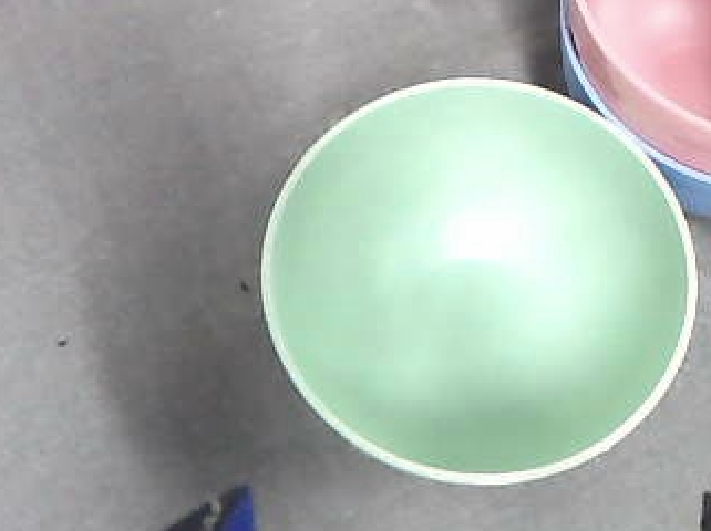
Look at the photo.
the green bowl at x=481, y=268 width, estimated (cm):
15.0
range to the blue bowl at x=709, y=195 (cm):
37.8
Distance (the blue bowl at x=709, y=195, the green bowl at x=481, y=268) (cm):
9.9
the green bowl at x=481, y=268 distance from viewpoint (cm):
42.0
